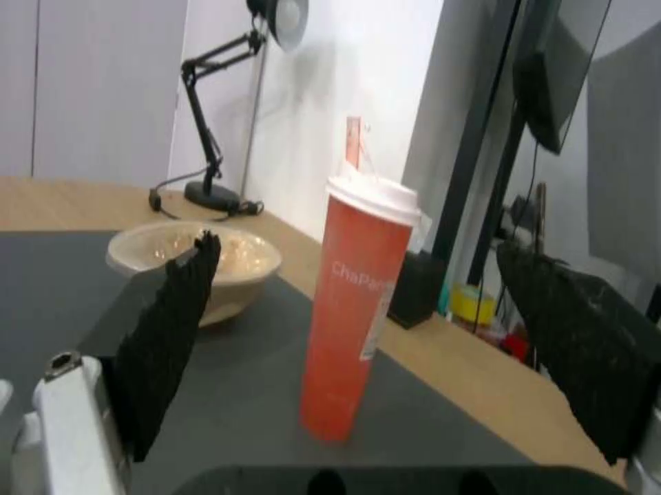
I want to know how far pixel x=410, y=98 is from the camera. (Unit: cm) Answer in JSON.
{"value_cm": 73}
From the cup at x=359, y=302, how far is pixel x=180, y=423? (Unit: cm) Answer in JSON.
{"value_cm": 17}
how far away is the cup at x=359, y=302 from the camera in this shot
(Unit: cm) Answer in JSON.
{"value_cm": 28}
Quick one: depth of pixel x=261, y=227? (Unit: cm) Answer in JSON.
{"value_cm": 85}
please estimate depth for pixel x=552, y=249
(Unit: cm) Answer in JSON.
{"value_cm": 232}
